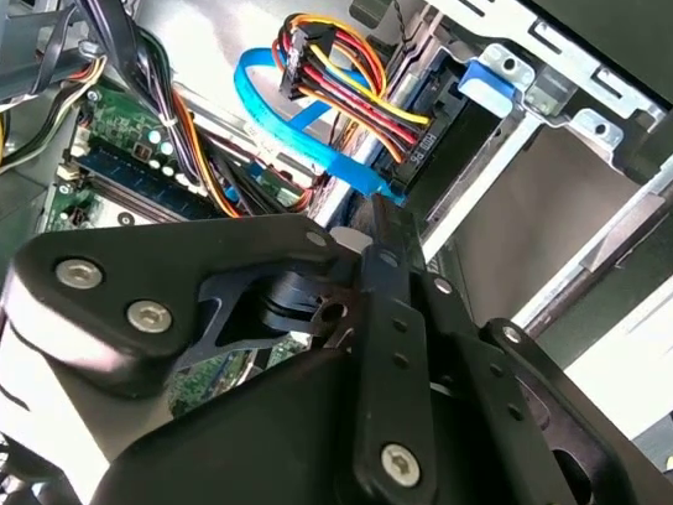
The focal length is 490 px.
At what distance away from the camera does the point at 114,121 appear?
312 mm

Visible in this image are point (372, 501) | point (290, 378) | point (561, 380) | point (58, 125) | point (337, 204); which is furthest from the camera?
point (58, 125)

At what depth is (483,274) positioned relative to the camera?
0.883 feet

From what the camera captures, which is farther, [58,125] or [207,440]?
[58,125]

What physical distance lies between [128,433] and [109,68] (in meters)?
0.291

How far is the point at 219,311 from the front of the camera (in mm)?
102

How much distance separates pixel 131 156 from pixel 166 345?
281 mm

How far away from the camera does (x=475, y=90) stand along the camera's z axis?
14.2cm

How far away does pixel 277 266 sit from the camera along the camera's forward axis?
0.108 meters

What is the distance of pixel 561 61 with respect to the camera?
5.15 inches

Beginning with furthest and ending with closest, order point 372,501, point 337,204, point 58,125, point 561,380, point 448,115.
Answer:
point 58,125 → point 337,204 → point 448,115 → point 561,380 → point 372,501

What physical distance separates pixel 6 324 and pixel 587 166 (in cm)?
22.0

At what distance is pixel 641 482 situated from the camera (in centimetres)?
8.6

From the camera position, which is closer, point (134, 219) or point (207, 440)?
point (207, 440)

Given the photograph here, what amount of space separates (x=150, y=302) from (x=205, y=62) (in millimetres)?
264

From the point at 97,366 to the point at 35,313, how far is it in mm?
12

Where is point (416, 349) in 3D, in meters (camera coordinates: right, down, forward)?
(0.015, 0.018, 0.091)

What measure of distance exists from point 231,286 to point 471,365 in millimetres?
50

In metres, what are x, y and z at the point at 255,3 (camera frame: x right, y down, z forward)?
(-0.047, -0.144, 0.285)

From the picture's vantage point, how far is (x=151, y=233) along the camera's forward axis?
0.306 feet

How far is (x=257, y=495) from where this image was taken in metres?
0.061

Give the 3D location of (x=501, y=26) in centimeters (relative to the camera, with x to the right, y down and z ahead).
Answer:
(4.4, -6.0, 12.8)

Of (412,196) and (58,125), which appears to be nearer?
(412,196)
